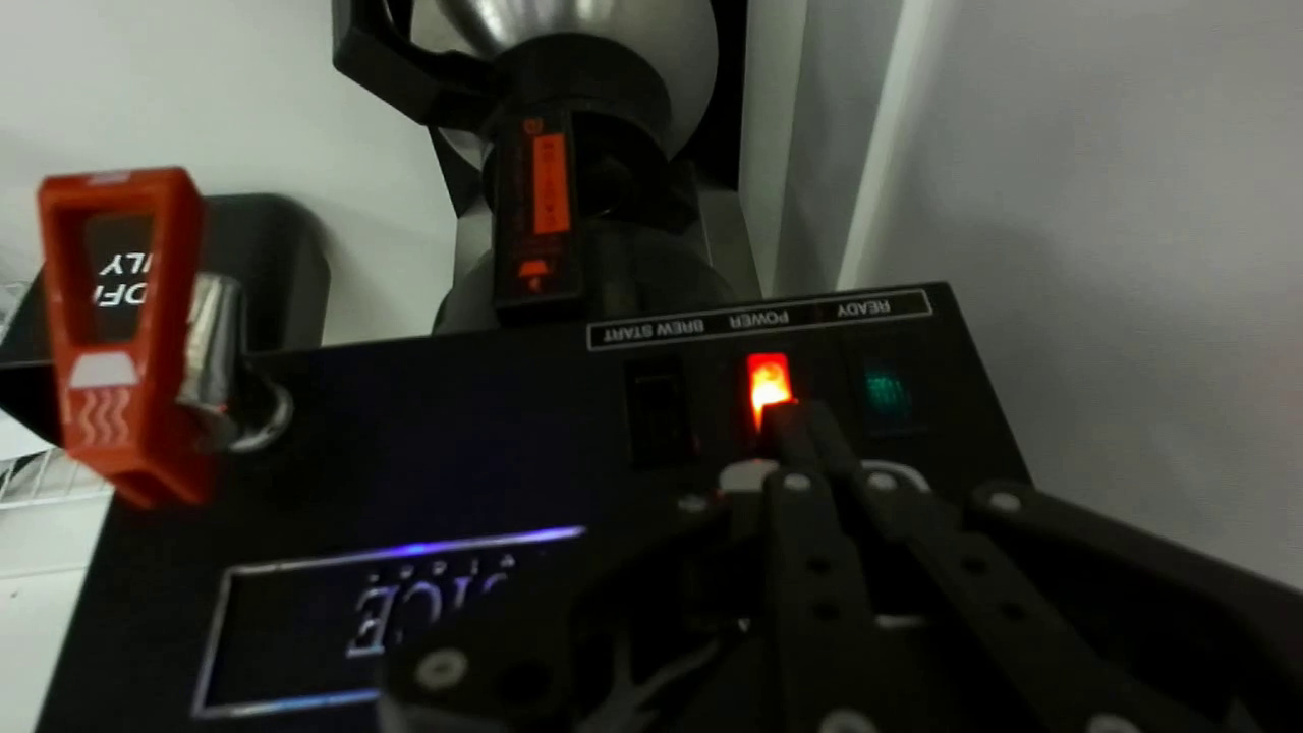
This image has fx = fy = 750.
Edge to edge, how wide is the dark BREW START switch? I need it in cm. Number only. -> 1.5
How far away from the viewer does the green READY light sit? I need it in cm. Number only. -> 18.6
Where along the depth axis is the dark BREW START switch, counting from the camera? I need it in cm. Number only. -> 18.6
